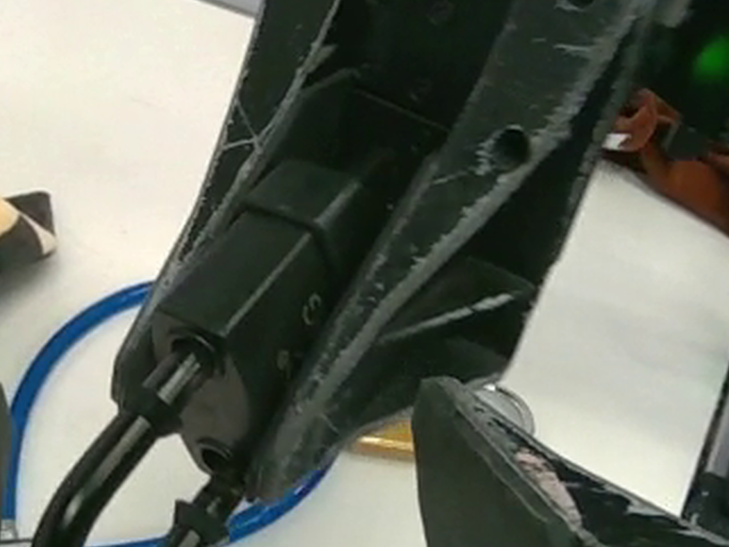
| the surface at x=643, y=232 depth from viewpoint | 28.1 in |
| the surface at x=189, y=169 depth from viewpoint | 27.3 in |
| the surface at x=505, y=296 depth from viewpoint | 8.8 in |
| the surface at x=689, y=264 depth from viewpoint | 27.4 in |
| the surface at x=21, y=200 depth from viewpoint | 24.4 in |
| the surface at x=430, y=264 depth from viewpoint | 7.6 in |
| the surface at x=371, y=14 observed depth | 8.7 in |
| the surface at x=430, y=264 to the surface at x=505, y=296 straight line | 1.4 in |
